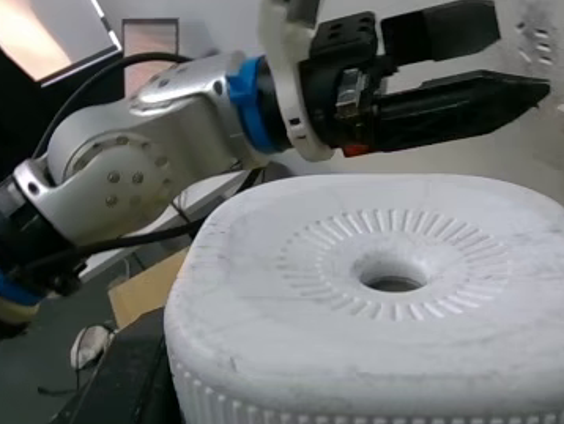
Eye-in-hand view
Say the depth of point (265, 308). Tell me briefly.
6.9 centimetres or so.
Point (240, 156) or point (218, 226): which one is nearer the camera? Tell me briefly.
Point (218, 226), it seems.
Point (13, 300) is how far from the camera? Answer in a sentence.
It's roughly 32.0 centimetres from the lens.
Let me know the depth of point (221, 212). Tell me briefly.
Around 9.5 centimetres.
